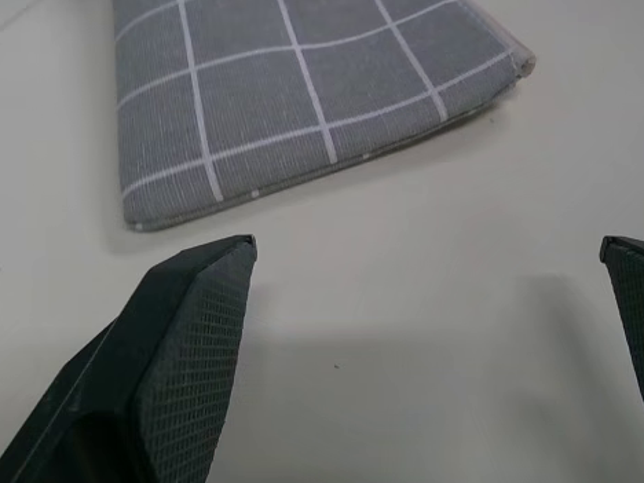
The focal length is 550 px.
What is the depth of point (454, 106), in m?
0.16
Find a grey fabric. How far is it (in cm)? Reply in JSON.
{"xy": [260, 86], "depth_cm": 16.6}
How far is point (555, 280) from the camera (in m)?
0.12
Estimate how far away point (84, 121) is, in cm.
19.4
